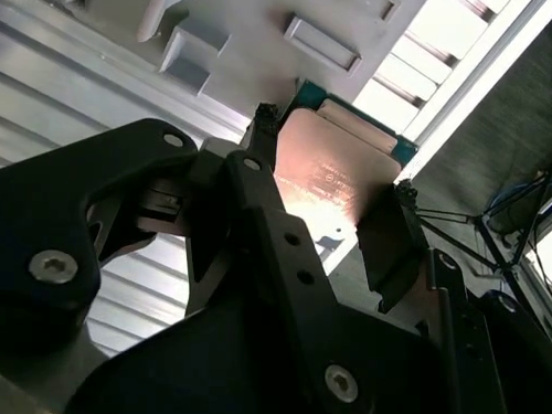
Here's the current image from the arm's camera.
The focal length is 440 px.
depth to the cpu at (330,162)	6 inches.
point (448,394) distance from lens	3 inches.
nearest to cam (point (353,348)|point (337,233))	Point (353,348).
point (7,71) vs point (197,176) closest	Point (197,176).
point (425,121) depth	14 inches.
spatial distance point (353,348) to the cpu at (330,162)	3 inches.
line length point (337,233) to point (359,174)	1 inch.
